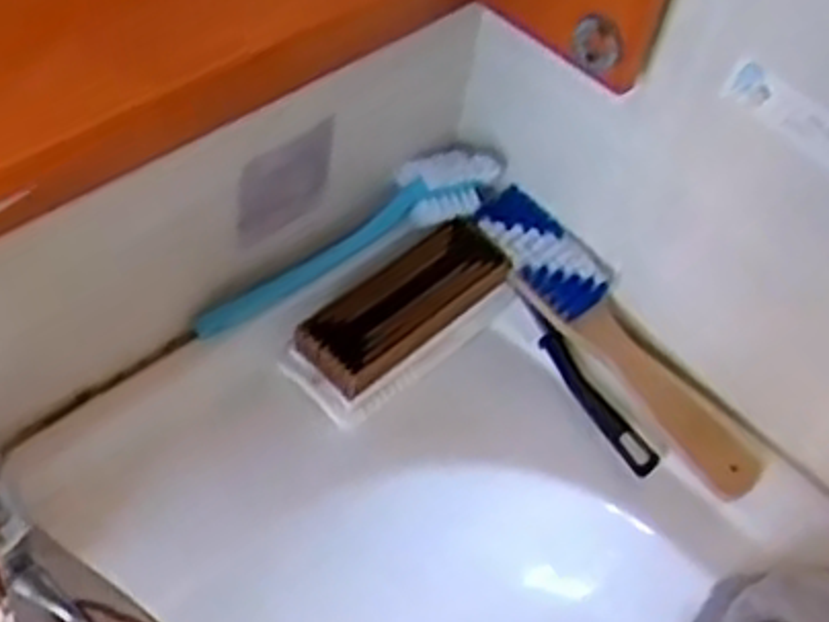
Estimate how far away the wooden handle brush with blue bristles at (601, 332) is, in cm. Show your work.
Edges: (485, 198), (757, 482)
Physical span ≈ 24.2 cm
Span in the image = √((757 − 485)² + (482 − 198)²) = 393 px
Focal length ≈ 1240 px
Depth = focal length × physical span ÷ span in the image = 1240 × 24.2 ÷ 393 = 76.4 cm
